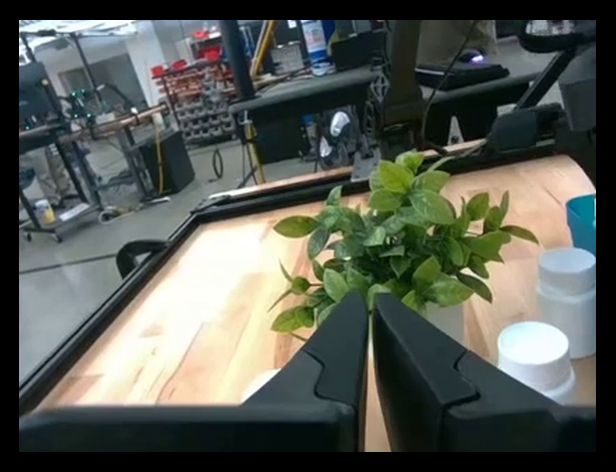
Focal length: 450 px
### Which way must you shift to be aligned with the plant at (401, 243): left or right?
right

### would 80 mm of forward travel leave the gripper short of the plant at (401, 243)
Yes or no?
yes

